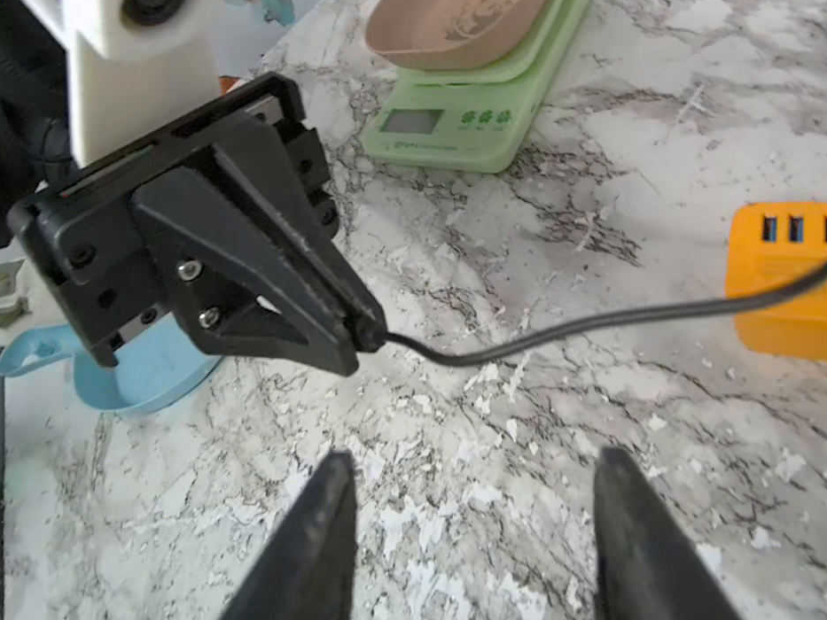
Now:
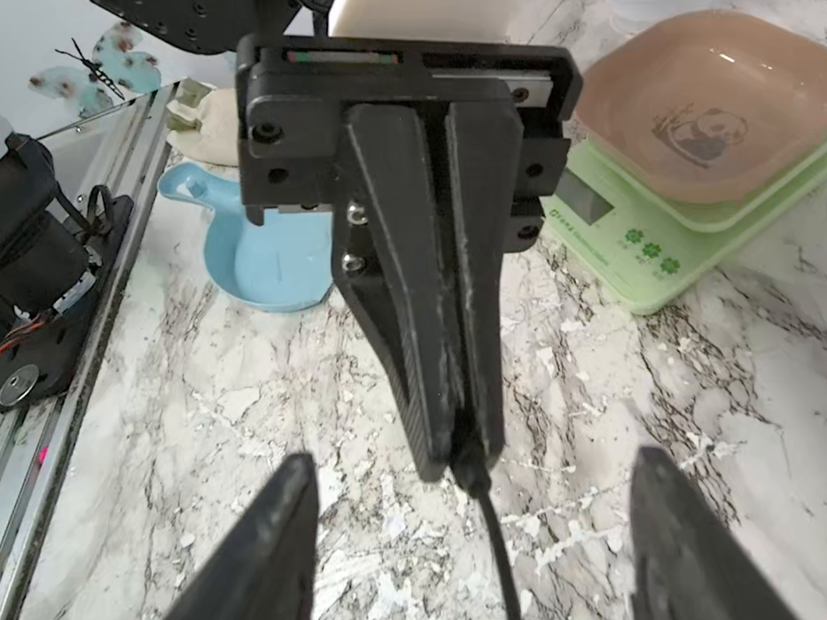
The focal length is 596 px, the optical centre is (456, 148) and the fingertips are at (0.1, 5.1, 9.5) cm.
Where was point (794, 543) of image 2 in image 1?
[683, 230]
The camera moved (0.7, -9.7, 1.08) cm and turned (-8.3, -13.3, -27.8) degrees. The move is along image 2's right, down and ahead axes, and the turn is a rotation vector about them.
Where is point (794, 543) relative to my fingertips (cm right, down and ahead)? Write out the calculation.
Match in image 1: (683, 230)
Lens distortion: small, but non-square pixels can throw off triangulation
Depth ≈ 25.6 cm
Right of the camera ≈ 14.5 cm
Down from the camera ≈ 15.8 cm
From the fingertips = (right, down, depth) - fingertips = (14.5, 15.8, 25.6) - (0.1, 5.1, 9.5) = (14.4, 10.7, 16.1) cm
Would the fingertips close on that exact spot? no
